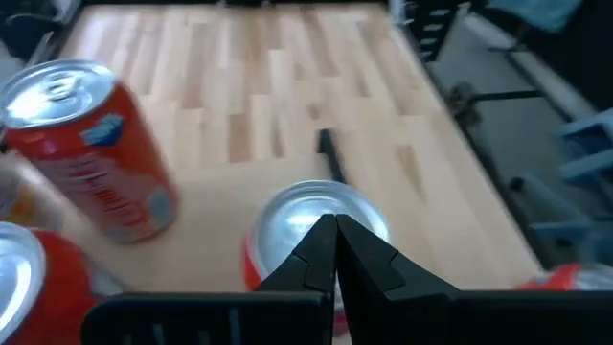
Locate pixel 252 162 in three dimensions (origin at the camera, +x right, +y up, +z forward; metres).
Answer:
(-0.054, 0.012, 0.297)

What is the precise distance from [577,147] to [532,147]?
77.1 centimetres

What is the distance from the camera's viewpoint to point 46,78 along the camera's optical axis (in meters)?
0.166

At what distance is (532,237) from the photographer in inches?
17.22

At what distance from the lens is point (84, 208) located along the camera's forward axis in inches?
7.68

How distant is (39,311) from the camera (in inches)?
4.12

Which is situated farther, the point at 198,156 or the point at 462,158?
the point at 462,158

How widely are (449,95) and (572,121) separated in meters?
1.944

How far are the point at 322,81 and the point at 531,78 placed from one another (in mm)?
2264

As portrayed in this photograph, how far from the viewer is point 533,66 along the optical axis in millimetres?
2227

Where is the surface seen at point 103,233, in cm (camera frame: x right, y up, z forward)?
(-14.9, -4.2, 22.4)

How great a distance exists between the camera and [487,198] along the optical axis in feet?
1.545

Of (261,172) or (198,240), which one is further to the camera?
(261,172)

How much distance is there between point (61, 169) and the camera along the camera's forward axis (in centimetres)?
16.2

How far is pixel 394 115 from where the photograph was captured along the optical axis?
1.858 feet

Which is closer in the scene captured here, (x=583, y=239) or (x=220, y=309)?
(x=220, y=309)

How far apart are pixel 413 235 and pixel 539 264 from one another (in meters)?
0.173
